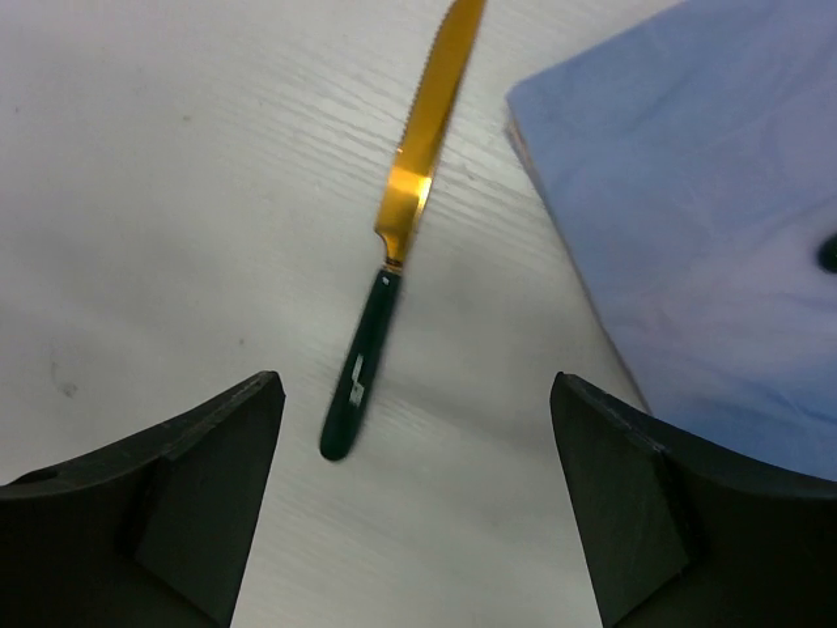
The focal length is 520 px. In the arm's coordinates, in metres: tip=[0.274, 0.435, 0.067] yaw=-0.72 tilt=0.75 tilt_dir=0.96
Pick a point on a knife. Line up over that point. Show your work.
Knife: at (416, 156)
Going straight down, the gripper lands at: (431, 348)
Offset right in the image ≈ -0.004 m
Offset up in the image ≈ 0.075 m
Image right, in the arm's axes = (cos(yaw), sin(yaw)) = (cos(-0.72), sin(-0.72)) = (0.752, -0.659)
Image up, in the arm's axes = (-sin(yaw), cos(yaw)) = (0.659, 0.752)
Move = offset right × image right + offset up × image up = -0.004 × (0.752, -0.659) + 0.075 × (0.659, 0.752) = (0.046, 0.059) m
Goal = tip + move = (0.274, 0.435) + (0.046, 0.059) = (0.320, 0.494) m
Length of the move = √(0.046² + 0.059²) = 0.075 m
Lined up before moving (within 0.02 m)? 0.075 ≥ 0.02, so no
